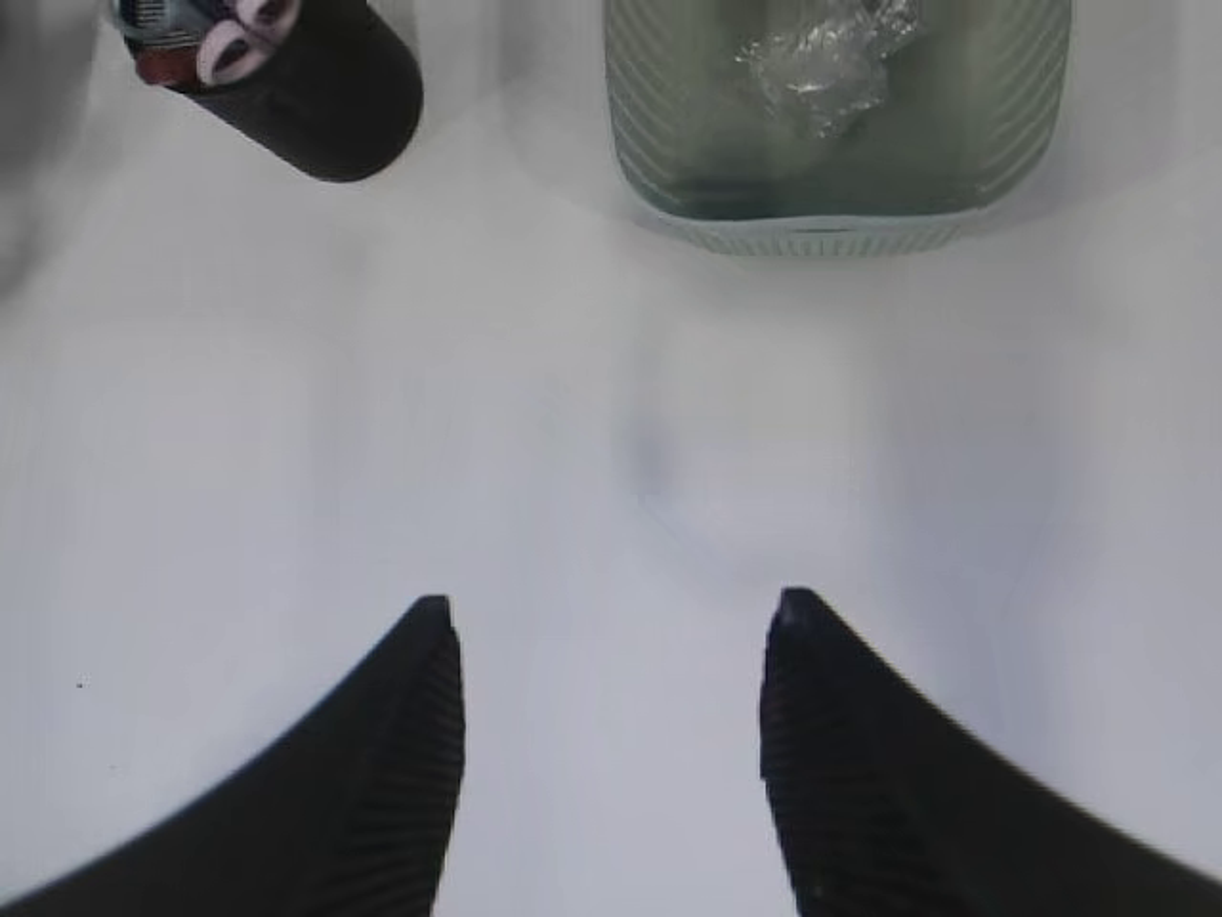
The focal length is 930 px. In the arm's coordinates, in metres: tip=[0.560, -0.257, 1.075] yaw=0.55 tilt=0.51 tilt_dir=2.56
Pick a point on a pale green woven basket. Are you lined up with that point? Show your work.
Pale green woven basket: at (965, 128)
Spot straight below the gripper: (747, 499)
Offset right in the picture ≈ 0.090 m
Offset up in the picture ≈ 0.152 m
Picture right, in the arm's axes = (cos(yaw), sin(yaw)) = (cos(0.55), sin(0.55)) = (0.853, 0.523)
Picture up, in the arm's axes = (-sin(yaw), cos(yaw)) = (-0.523, 0.853)
Move = offset right × picture right + offset up × picture up = 0.090 × (0.853, 0.523) + 0.152 × (-0.523, 0.853) = (-0.003, 0.177) m
Goal = tip + move = (0.560, -0.257) + (-0.003, 0.177) = (0.557, -0.080) m
Distance to move = √((-0.003)² + 0.177²) = 0.177 m
Lined up (within 0.02 m)? 0.177 ≥ 0.02, so no
